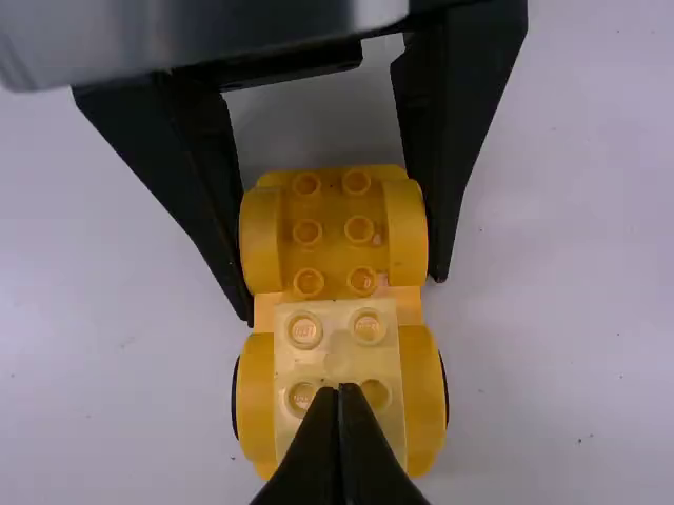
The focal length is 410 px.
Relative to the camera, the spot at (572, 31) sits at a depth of 16.9 centimetres.
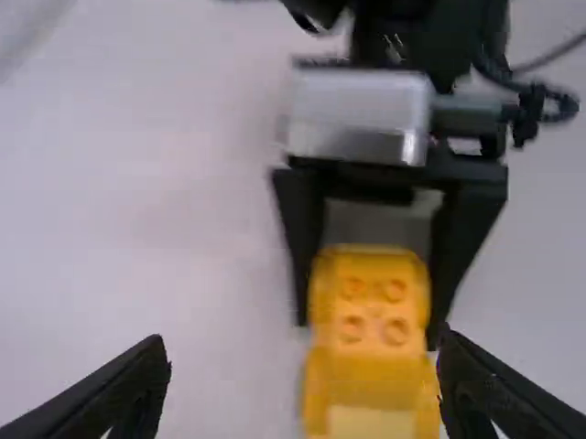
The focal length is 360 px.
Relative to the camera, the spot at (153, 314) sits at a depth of 22.1 centimetres.
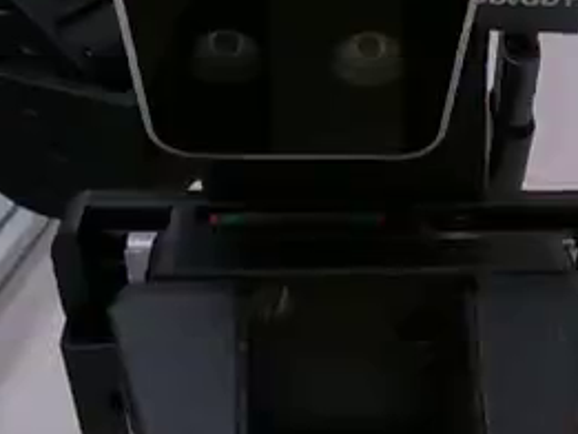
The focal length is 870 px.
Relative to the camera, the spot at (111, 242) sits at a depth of 15.6 centimetres.
